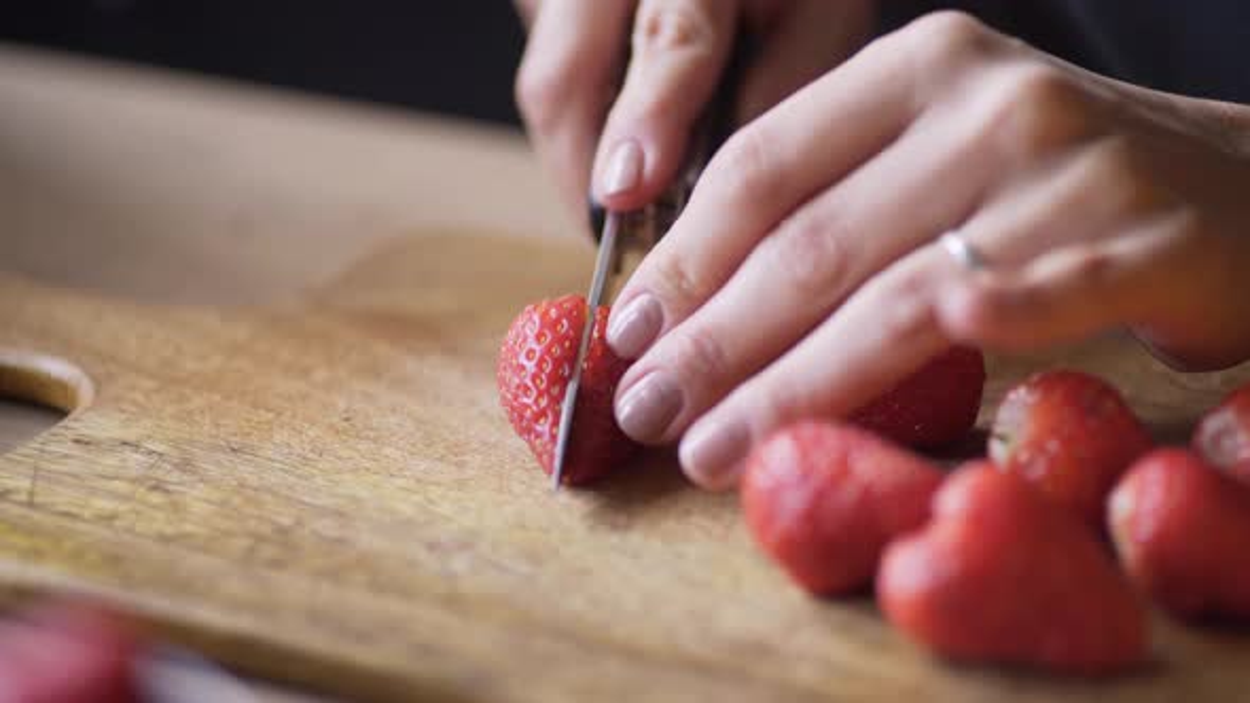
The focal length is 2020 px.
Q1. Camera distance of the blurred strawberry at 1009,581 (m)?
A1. About 0.329m

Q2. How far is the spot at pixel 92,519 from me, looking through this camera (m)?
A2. About 0.387m

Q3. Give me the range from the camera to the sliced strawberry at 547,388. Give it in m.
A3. About 0.401m

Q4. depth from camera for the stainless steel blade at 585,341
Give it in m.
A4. About 0.403m

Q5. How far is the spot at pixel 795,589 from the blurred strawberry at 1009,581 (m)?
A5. About 0.046m

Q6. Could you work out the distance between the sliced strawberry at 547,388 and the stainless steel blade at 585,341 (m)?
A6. About 0.012m

